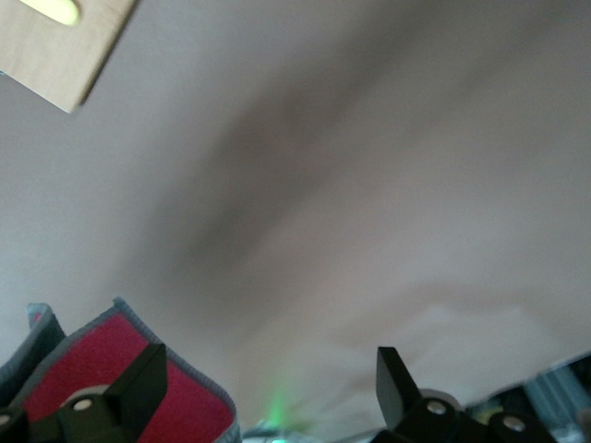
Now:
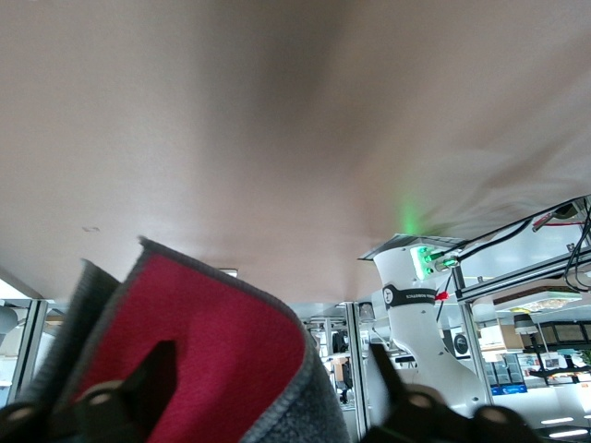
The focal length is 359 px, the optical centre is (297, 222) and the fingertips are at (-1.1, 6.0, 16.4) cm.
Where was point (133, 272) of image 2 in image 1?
[92, 323]
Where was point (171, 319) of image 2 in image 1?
[106, 376]
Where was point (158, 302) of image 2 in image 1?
[101, 357]
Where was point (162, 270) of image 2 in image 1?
[117, 330]
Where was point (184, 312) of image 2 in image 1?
[120, 373]
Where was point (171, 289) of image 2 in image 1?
[117, 349]
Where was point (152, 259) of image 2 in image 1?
[115, 318]
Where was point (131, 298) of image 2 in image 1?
[82, 344]
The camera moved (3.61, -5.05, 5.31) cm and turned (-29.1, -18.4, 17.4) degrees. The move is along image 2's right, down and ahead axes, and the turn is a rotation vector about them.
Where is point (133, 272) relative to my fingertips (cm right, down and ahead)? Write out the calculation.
Match in image 1: (92, 323)
Lens distortion: small
Corrected for the turn = (92, 323) rotated by (29.1, 18.4, -17.4) degrees = (237, 170)
Disparity in x = 237 - 133 = 104 px
Pixels from centre = 237 - 297 = -60 px
Depth = (focal length * move right - pixels from centre * move ahead) / disparity = (359 * 3.61 - (-60) * 5.31) / 104 = (1295.99 - (-318.6)) / 104 = 1614.59 / 104 = 15.5 cm
Right of the camera = (x - centre x) * depth / focal length = (133 - 297) * 15.5 / 359 = -7.1 cm
Down from the camera = (y - centre y) * depth / focal length = (272 - 222) * 15.5 / 359 = 2.2 cm
Offset = (right, down, depth) - fingertips = (-7.1, 2.2, 15.5) - (-1.1, 6.0, 16.4) = (-6.0, -3.8, -0.9) cm
Between the fingers? no
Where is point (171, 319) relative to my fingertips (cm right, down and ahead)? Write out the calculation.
Match in image 1: (106, 376)
Lens distortion: small
Corrected for the turn = (106, 376) rotated by (29.1, 18.4, -17.4) degrees = (266, 206)
Disparity in y = 206 - 319 = -113 px
Pixels from centre = 206 - 222 = -16 px
Depth = (focal length * move down - pixels from centre * move ahead) / disparity = (359 * (-5.05) - (-16) * 5.31) / (-113) = (-1812.95 - (-84.96)) / (-113) = -1727.99 / (-113) = 15.3 cm
Right of the camera = (x - centre x) * depth / focal length = (171 - 297) * 15.3 / 359 = -5.4 cm
Down from the camera = (y - centre y) * depth / focal length = (319 - 222) * 15.3 / 359 = 4.1 cm
Offset = (right, down, depth) - fingertips = (-5.4, 4.1, 15.3) - (-1.1, 6.0, 16.4) = (-4.3, -1.9, -1.1) cm
Between the fingers? no
